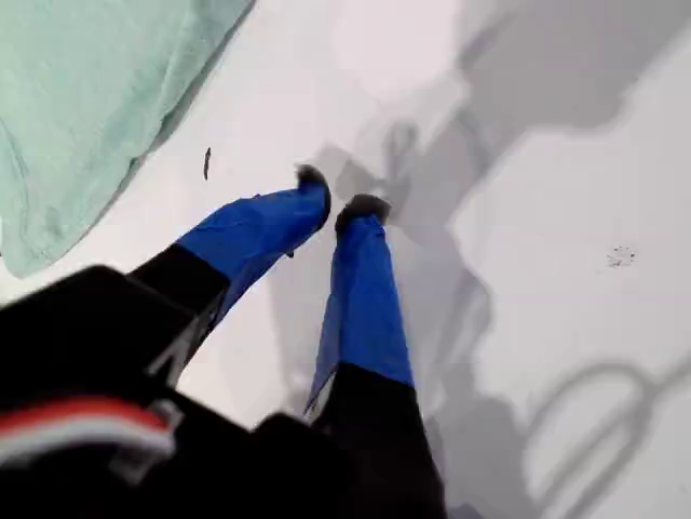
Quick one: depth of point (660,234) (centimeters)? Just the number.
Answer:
16.1
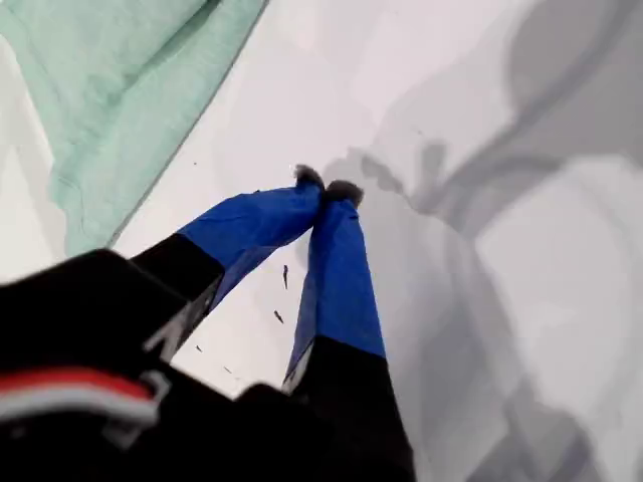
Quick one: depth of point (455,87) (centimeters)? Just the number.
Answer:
17.7
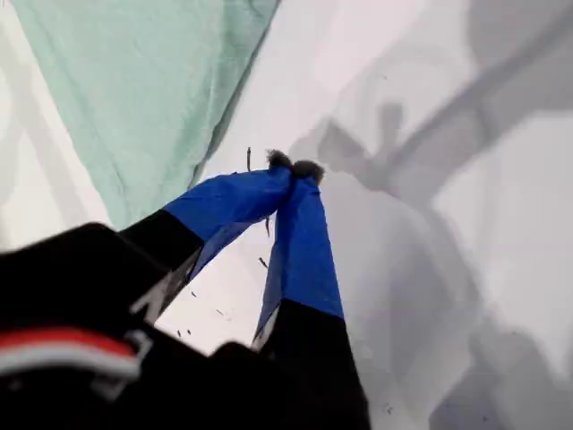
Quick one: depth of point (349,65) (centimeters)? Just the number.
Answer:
18.5
